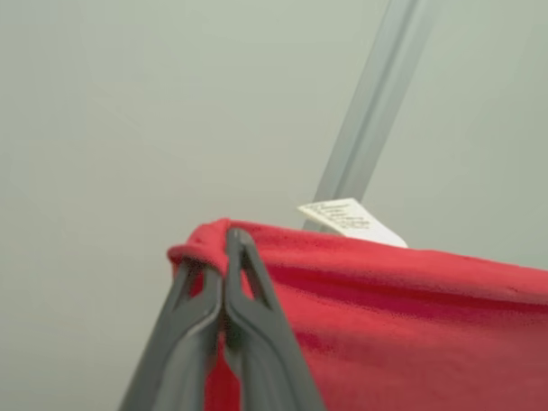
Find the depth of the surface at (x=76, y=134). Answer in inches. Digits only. 16.4
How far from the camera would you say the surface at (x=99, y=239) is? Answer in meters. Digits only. 0.449
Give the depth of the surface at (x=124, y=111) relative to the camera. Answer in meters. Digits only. 0.436
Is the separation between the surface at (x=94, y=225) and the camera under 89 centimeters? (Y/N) Y
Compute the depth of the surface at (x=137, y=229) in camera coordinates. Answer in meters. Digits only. 0.467
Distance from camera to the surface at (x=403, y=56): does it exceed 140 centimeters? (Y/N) N
